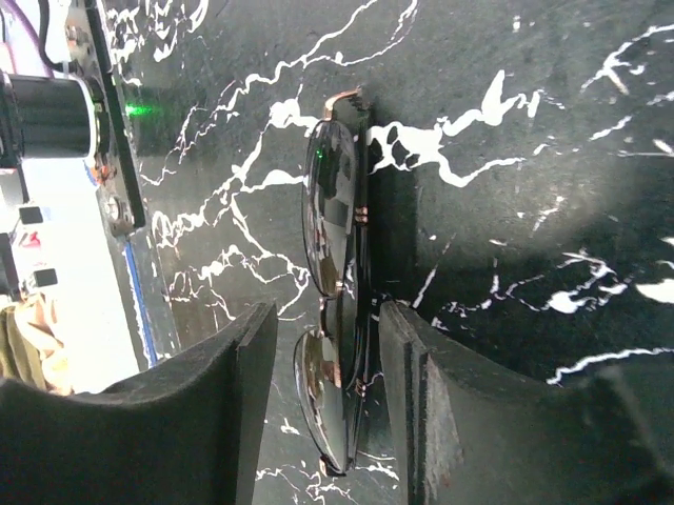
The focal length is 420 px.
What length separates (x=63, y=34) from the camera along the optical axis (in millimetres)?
338

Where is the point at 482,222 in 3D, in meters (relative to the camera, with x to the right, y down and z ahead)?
(0.043, -0.010, 0.123)

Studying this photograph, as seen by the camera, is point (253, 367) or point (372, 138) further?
point (372, 138)

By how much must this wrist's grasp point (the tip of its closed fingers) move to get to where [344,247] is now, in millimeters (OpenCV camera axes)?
(11, -20, -2)

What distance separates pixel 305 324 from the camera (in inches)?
7.71

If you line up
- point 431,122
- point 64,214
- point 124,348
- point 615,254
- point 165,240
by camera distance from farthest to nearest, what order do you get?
point 64,214 > point 124,348 > point 165,240 > point 431,122 > point 615,254

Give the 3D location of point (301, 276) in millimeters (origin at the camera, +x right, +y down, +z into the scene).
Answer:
(-17, 9, 191)

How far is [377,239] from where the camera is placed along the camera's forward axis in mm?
154

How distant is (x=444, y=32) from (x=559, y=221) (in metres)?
0.06

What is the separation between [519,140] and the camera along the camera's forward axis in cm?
11.1

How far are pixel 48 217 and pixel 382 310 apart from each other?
2.206ft

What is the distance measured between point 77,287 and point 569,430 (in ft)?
2.12

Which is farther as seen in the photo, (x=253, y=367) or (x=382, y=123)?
(x=382, y=123)

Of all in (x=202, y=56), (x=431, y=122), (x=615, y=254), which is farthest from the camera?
(x=202, y=56)

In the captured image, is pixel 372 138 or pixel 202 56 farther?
pixel 202 56

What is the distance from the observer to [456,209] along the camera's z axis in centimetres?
12.8

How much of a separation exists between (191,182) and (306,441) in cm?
16.6

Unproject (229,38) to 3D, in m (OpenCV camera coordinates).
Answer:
(-0.053, -0.106, 0.199)

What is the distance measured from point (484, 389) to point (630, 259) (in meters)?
0.06

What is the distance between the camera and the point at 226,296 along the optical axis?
0.25 meters

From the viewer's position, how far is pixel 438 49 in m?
0.12

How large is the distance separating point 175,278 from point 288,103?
178 mm

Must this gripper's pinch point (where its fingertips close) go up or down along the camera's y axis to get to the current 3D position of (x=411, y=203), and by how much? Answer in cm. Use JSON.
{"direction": "up", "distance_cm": 3.5}

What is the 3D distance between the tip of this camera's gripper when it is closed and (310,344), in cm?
1.9

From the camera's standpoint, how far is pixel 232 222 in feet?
0.75

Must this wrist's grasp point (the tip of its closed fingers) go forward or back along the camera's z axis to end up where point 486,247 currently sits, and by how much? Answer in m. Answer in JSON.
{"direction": "back", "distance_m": 0.026}

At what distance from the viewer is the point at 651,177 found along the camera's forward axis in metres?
0.09
